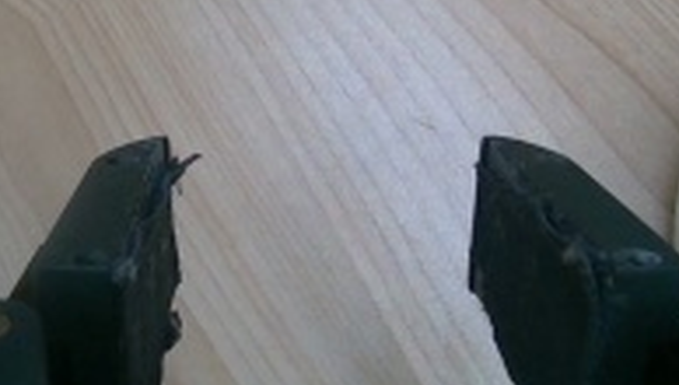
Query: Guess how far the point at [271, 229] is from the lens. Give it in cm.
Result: 17.5cm
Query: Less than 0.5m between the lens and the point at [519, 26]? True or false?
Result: true
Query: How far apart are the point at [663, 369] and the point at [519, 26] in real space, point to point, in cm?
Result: 12.5cm
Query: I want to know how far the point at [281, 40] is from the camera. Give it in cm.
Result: 19.1cm
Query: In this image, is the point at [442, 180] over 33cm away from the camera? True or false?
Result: false
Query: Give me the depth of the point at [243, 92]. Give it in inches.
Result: 7.4in
